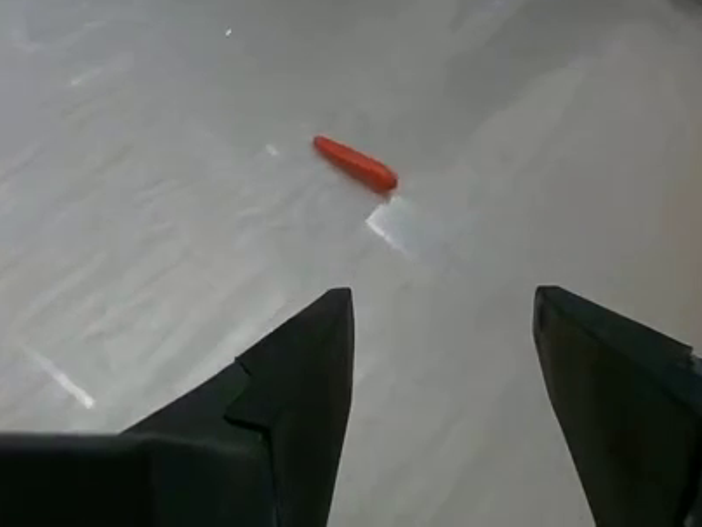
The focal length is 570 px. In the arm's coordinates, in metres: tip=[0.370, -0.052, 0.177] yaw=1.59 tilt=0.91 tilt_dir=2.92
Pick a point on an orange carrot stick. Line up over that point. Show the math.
Orange carrot stick: at (346, 159)
Going straight down, the gripper lands at: (297, 449)
Gap right in the picture ≈ 0.013 m
Gap up in the picture ≈ 0.158 m
Picture right, in the arm's axes = (cos(yaw), sin(yaw)) = (cos(1.59), sin(1.59)) = (-0.019, 1.000)
Picture up, in the arm's axes = (-sin(yaw), cos(yaw)) = (-1.000, -0.019)
Move = gap right × picture right + gap up × picture up = 0.013 × (-0.019, 1.000) + 0.158 × (-1.000, -0.019) = (-0.158, 0.010) m
New position = tip + move = (0.370, -0.052) + (-0.158, 0.010) = (0.212, -0.042) m
Length of the move = √((-0.158)² + 0.010²) = 0.158 m
Lined up before the move (within 0.02 m)? 0.158 ≥ 0.02, so no
